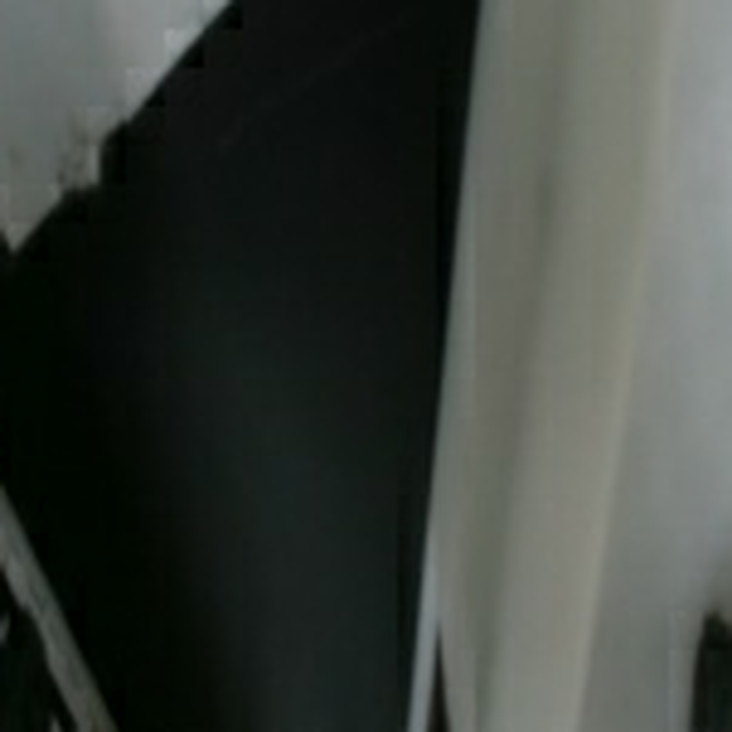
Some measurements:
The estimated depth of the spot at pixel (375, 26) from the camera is 8.6cm.
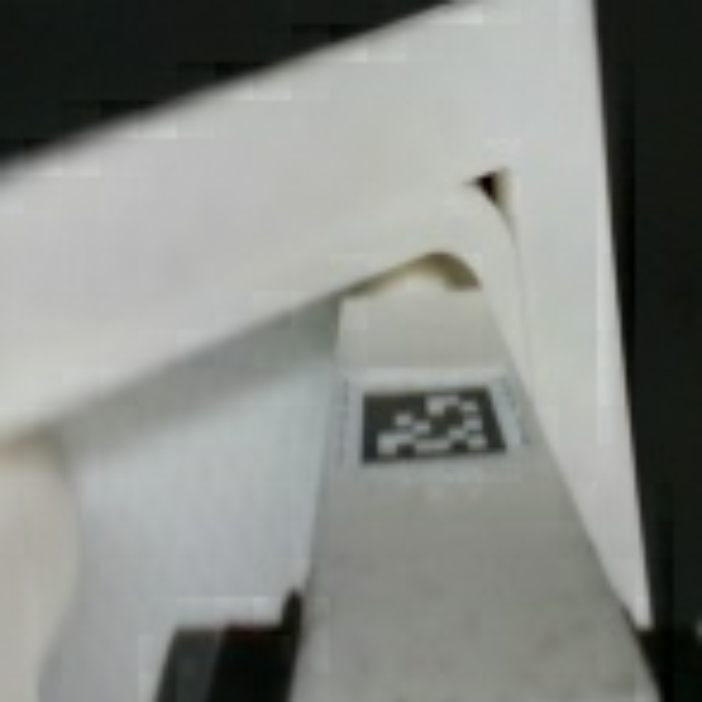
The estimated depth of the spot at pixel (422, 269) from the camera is 16.4cm.
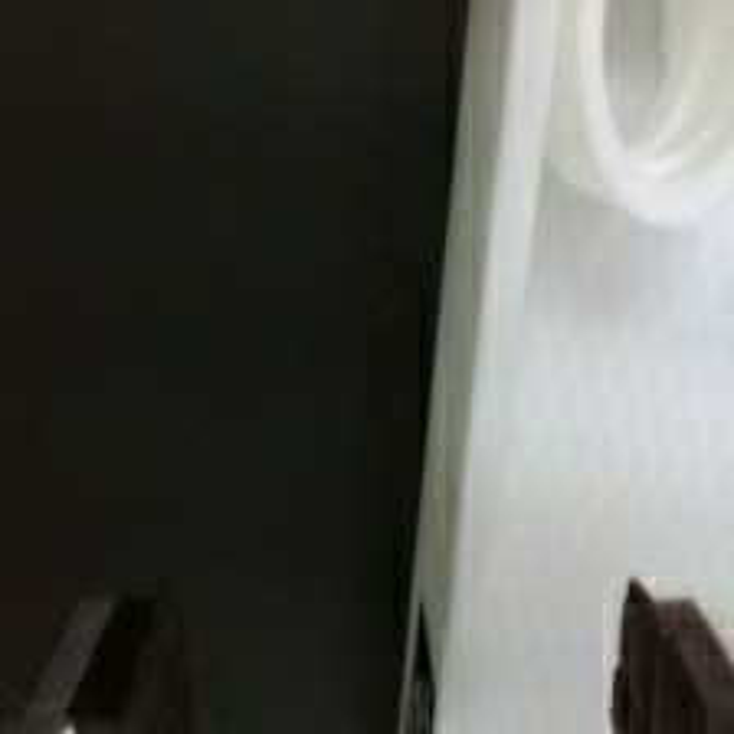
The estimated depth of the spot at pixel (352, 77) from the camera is 10.3cm.
